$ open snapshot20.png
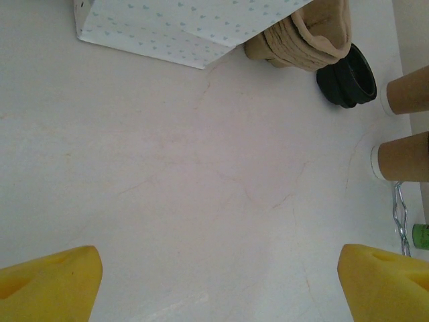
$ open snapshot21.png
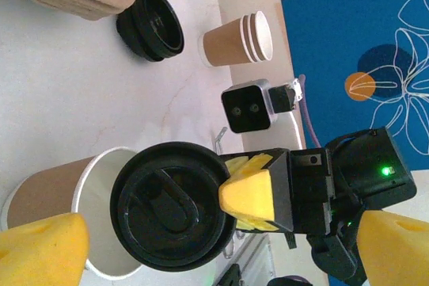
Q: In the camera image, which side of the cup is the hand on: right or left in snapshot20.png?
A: Left
